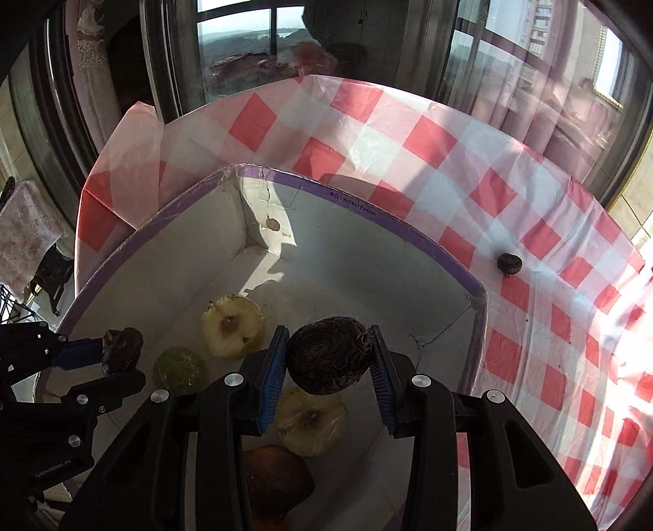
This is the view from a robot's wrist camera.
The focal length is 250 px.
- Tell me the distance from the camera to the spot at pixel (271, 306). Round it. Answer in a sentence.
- The spot at pixel (271, 306) appears at a camera distance of 26 cm.
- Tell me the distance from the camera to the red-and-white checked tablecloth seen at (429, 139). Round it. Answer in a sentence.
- The red-and-white checked tablecloth seen at (429, 139) appears at a camera distance of 27 cm.
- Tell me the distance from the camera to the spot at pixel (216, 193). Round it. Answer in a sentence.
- The spot at pixel (216, 193) appears at a camera distance of 21 cm.
